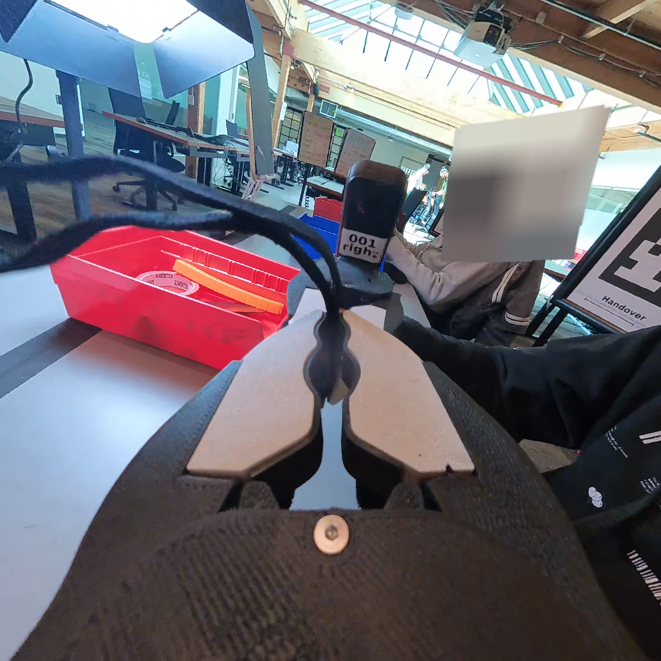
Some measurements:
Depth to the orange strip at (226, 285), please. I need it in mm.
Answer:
approximately 525 mm
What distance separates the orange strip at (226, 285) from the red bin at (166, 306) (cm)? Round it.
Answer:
approximately 18 cm
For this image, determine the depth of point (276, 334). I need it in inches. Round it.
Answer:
approximately 4 in
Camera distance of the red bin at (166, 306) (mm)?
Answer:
approximately 354 mm
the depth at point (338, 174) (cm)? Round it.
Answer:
approximately 236 cm
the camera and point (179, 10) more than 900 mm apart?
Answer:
no
